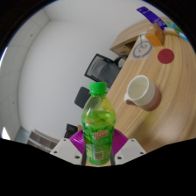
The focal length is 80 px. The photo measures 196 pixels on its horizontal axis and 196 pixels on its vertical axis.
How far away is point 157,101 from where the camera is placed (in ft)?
0.521

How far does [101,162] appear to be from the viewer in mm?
111

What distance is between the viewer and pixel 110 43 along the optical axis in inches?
51.26

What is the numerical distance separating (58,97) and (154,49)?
172.6 cm

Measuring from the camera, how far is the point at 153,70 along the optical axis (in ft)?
0.706

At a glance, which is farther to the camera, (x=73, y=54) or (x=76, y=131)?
(x=73, y=54)

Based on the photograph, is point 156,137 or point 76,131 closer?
point 156,137

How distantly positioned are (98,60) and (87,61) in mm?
515

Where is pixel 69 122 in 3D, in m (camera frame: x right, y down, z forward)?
(-0.738, 0.647, 1.781)

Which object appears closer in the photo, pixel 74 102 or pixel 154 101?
pixel 154 101

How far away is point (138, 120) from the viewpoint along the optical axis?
0.212m

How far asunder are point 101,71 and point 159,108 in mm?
907

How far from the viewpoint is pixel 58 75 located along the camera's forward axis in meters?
1.347

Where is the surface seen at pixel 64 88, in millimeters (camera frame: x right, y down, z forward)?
(-708, -182, 1469)

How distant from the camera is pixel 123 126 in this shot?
0.852ft

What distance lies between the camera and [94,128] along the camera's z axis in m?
0.095

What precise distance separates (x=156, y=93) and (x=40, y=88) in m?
1.873
